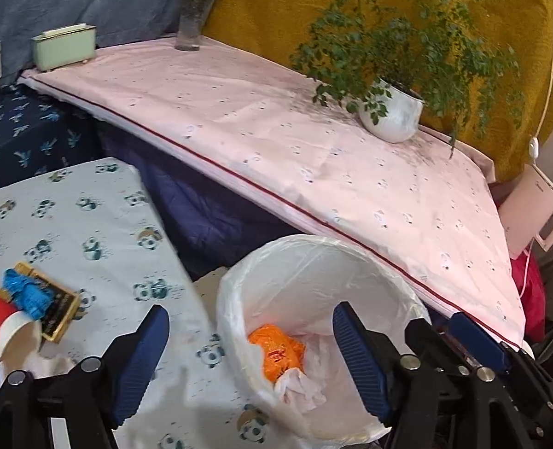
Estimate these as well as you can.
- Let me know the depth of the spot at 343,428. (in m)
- around 0.202 meters
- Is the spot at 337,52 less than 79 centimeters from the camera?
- yes
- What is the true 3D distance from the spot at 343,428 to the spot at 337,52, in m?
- around 0.573 meters
